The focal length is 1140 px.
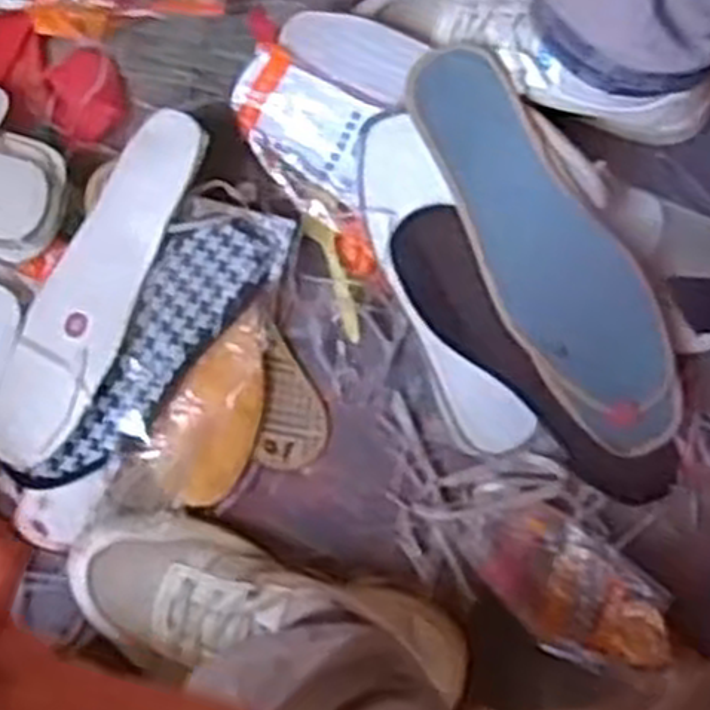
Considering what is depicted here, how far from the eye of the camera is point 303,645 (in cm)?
58.7

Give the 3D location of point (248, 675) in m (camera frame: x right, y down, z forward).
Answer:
(-0.052, 0.151, 0.576)

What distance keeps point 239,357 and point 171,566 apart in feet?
0.421

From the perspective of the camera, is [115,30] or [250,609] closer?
[250,609]

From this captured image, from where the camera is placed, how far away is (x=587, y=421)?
0.742 m

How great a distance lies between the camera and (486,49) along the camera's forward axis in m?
0.693

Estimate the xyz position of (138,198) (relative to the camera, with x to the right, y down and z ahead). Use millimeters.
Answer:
(-137, -99, 705)

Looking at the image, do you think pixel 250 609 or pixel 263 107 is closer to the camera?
pixel 250 609

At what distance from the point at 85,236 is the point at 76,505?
6.56 inches

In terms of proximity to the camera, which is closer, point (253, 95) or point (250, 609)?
point (250, 609)

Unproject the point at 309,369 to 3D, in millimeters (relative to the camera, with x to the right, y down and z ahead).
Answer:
(-30, 7, 750)

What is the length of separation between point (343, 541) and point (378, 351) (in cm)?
12.1

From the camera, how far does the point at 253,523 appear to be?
0.747m

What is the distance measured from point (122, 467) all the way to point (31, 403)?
68 mm

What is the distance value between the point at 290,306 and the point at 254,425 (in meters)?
0.082

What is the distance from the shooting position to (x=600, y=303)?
2.401 feet

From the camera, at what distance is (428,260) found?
73.1 cm

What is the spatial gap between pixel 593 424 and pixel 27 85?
432 mm

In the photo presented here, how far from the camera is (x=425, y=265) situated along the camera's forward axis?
732 millimetres

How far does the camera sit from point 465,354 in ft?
2.420

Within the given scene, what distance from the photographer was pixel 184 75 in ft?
2.488
